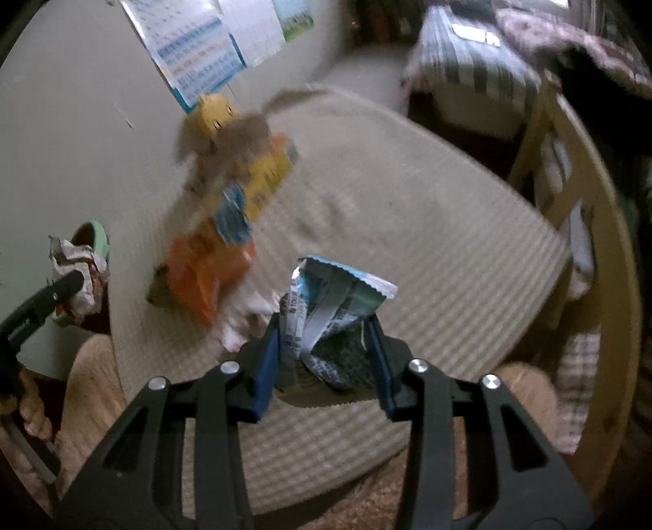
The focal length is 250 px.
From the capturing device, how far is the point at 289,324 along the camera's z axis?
10.5cm

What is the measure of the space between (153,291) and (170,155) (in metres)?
0.676

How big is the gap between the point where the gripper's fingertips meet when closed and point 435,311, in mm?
113

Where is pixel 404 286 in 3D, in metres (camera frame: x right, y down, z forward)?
(0.069, 0.026, 0.211)

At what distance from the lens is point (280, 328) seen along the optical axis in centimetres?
10.6

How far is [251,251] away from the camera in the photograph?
0.249 m

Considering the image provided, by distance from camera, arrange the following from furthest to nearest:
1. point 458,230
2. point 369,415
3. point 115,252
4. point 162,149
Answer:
1. point 162,149
2. point 115,252
3. point 458,230
4. point 369,415

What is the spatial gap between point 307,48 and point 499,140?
4.405 feet

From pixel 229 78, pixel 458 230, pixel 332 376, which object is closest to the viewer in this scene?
pixel 332 376

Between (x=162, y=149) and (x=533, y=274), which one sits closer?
(x=533, y=274)

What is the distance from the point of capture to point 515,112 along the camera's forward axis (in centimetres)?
33.2

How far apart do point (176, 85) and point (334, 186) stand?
0.778 m

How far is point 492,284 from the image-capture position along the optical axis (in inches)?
7.50

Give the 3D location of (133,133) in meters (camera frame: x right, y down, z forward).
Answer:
(-0.580, -0.374, 0.523)

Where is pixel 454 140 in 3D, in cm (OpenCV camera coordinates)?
(30.7, -27.5, 49.1)

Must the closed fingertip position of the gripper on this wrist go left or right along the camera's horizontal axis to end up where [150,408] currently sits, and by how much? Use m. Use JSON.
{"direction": "left", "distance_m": 0.054}

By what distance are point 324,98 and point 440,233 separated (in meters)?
0.330

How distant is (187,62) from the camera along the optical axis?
0.578 m

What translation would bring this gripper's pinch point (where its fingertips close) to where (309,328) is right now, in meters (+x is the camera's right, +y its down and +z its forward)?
(-0.008, -0.005, -0.024)

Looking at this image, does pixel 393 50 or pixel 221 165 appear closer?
pixel 221 165

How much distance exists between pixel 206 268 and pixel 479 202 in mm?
288

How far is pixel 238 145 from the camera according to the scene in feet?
0.844

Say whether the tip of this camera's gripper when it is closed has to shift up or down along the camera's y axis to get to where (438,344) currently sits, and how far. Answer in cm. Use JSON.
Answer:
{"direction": "down", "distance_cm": 3.5}

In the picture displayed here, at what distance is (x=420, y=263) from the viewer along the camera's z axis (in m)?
0.217

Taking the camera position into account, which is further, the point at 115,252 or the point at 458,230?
the point at 115,252

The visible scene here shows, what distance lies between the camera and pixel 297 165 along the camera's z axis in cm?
31.3

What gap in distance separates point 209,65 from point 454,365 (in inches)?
43.05
